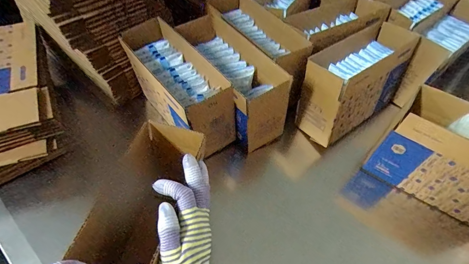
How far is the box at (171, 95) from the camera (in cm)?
54.7
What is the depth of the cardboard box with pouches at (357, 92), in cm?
59.3
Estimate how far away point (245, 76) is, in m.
0.525
